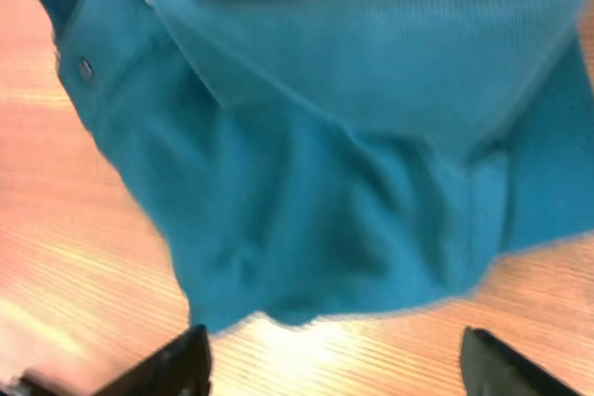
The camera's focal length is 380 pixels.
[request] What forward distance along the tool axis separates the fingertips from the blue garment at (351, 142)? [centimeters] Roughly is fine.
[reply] Roughly 9 centimeters.
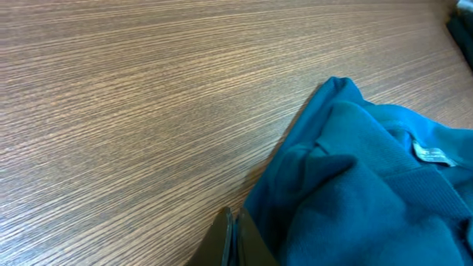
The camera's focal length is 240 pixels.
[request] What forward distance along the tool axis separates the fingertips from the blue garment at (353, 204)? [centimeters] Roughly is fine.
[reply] Roughly 5 centimeters.
